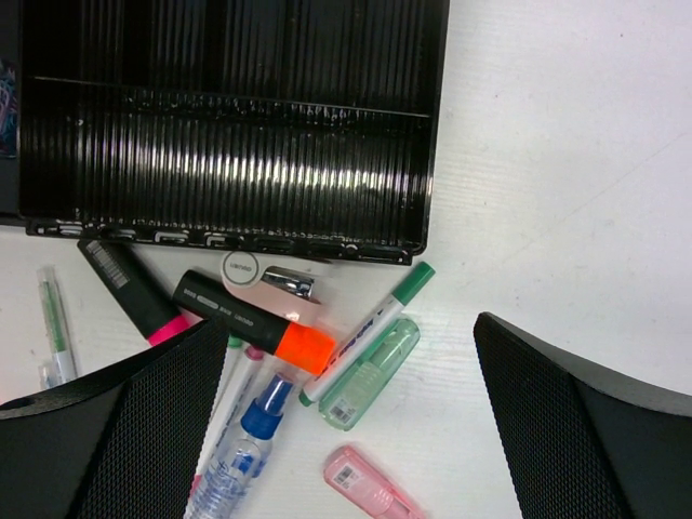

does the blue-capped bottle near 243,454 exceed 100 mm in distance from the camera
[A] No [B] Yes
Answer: B
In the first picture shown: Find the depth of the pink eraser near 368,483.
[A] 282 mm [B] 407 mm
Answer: A
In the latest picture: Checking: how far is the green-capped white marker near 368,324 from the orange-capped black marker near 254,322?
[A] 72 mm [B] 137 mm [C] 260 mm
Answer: A
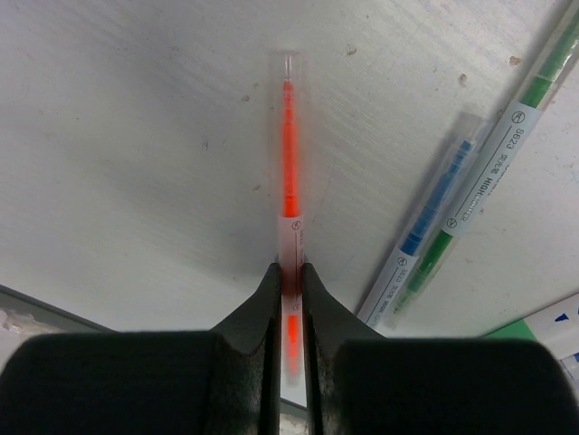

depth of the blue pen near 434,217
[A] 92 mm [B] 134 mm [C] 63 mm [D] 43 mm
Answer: B
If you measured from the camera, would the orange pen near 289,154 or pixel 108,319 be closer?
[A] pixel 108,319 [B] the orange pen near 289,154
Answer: B
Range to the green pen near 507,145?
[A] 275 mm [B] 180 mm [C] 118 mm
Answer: C
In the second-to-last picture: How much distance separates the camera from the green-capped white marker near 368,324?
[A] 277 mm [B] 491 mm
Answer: A
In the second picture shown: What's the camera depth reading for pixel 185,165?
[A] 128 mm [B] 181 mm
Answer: A
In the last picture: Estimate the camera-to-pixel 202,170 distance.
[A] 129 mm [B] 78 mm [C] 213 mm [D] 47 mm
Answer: A
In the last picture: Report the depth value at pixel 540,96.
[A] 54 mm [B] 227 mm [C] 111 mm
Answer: C
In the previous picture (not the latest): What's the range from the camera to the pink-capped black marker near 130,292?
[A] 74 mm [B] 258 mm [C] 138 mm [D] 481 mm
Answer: B
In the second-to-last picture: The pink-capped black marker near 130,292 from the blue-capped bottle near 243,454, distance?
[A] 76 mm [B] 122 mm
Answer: B
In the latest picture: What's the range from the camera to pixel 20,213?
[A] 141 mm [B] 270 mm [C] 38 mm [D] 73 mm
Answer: A
